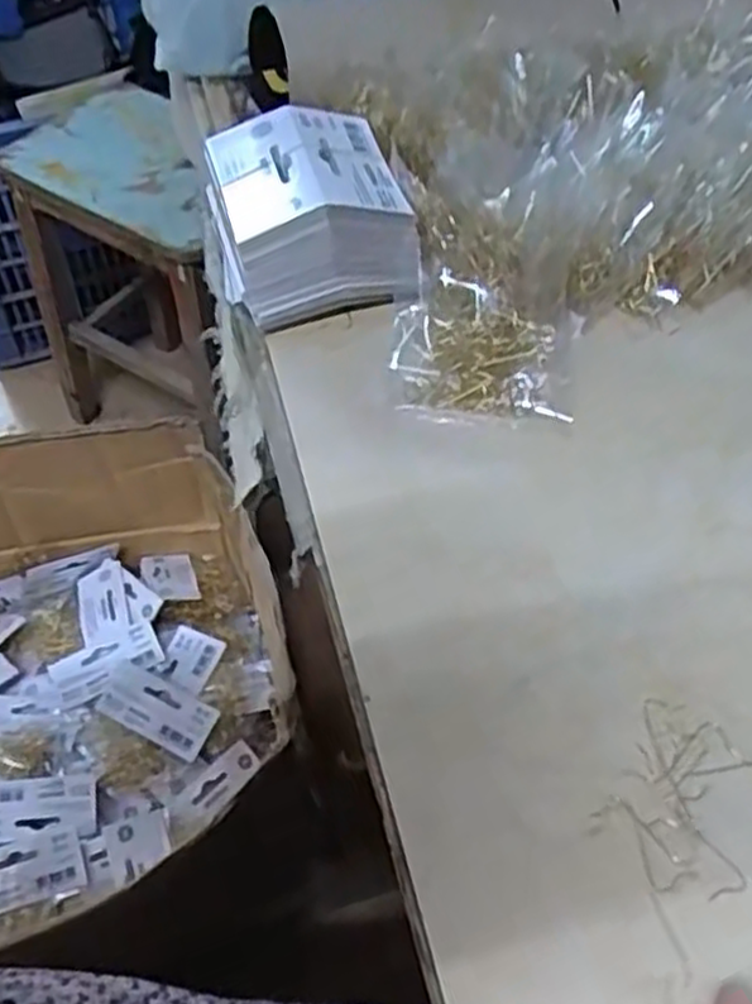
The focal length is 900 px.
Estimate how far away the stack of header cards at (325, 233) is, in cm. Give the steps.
Edge pixels: (285, 105), (335, 311)
Actual size: about 12.0 cm
Size in pixels = sqrt((335 - 285)^2 + (311 - 105)^2) = 212 px
Depth = focal length * actual size / size in pixels = 900 * 12.0 / 212 = 50.9 cm
